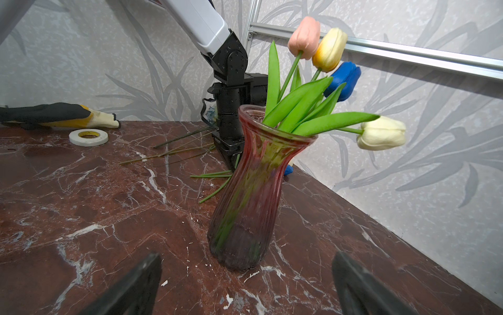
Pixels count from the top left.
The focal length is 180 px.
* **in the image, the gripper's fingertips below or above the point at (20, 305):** above
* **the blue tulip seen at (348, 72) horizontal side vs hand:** right
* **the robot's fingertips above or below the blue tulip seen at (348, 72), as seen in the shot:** below
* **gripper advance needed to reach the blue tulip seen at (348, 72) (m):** 0.167
